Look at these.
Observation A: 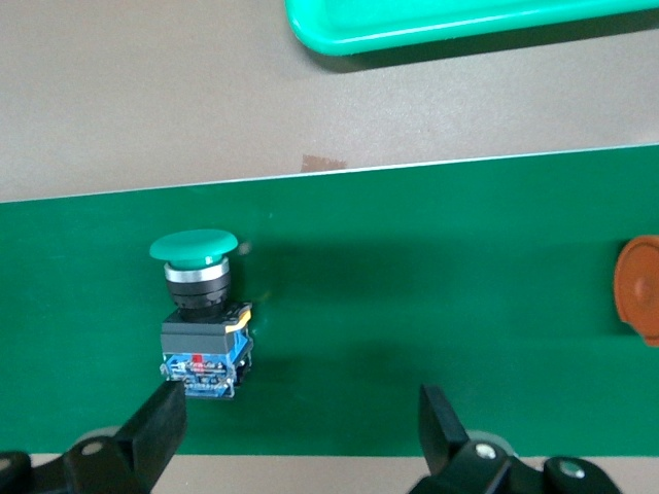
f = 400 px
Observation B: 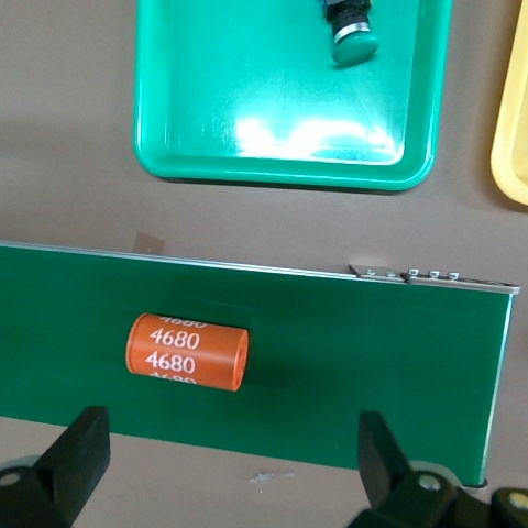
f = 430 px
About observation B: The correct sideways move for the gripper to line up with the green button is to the right.
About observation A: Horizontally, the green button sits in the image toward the left.
